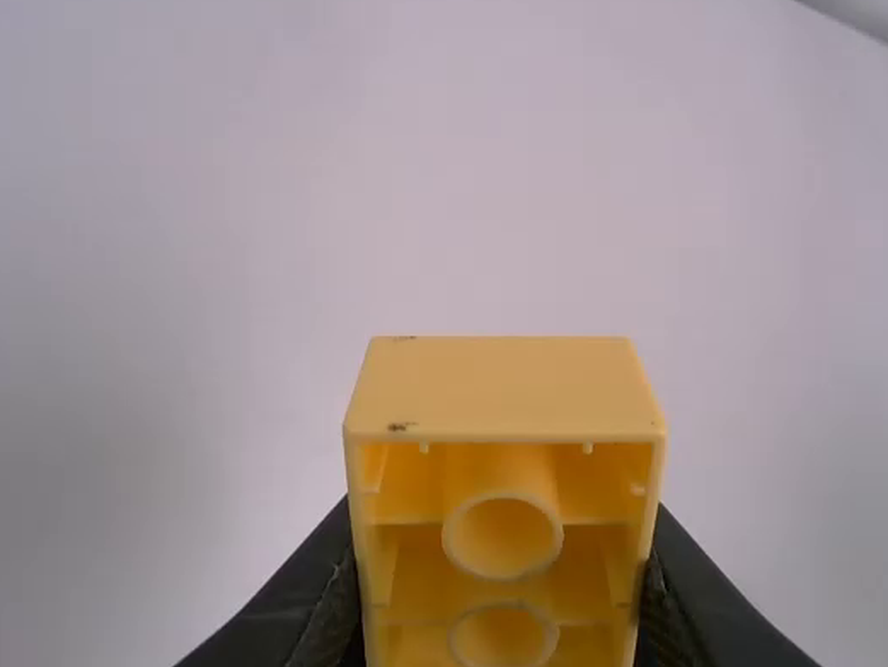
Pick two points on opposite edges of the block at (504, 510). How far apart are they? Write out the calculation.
Real size ~ 3.1 cm
Endpoints: (350, 510), (655, 510)
Size in pixels = 655 - 350 = 305 px
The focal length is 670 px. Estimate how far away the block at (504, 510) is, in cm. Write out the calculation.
Distance from the camera = focal length * real size / size in pixels = 670 * 3.1 / 305 = 6.8 cm
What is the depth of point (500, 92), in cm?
29.9
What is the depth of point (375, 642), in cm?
7.4
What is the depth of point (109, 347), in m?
0.197
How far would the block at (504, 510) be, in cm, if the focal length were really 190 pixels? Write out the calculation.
Distance from the camera = focal length * real size / size in pixels = 190 * 3.1 / 305 = 1.9 cm
